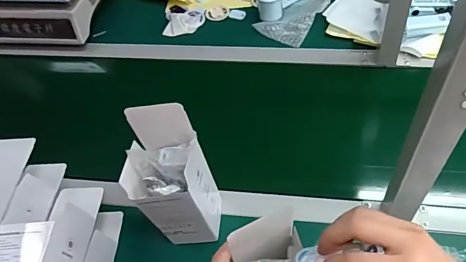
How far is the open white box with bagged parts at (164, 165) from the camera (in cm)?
51.1
